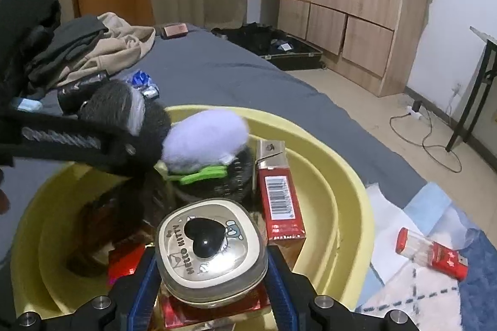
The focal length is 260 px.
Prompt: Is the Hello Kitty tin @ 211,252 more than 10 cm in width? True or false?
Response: False.

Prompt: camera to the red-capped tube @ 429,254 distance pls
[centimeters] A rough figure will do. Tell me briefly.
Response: The red-capped tube @ 429,254 is at a depth of 16 cm.

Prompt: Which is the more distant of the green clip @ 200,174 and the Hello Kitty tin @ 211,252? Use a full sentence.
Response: Ranking the green clip @ 200,174 and the Hello Kitty tin @ 211,252 by depth, the farther comes out as the green clip.

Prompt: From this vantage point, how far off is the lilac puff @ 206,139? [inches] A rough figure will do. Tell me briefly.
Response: The lilac puff @ 206,139 is at a depth of 6 in.

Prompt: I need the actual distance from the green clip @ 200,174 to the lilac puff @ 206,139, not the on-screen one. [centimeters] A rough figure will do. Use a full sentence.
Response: The distance of the green clip @ 200,174 from the lilac puff @ 206,139 is about 2 cm.

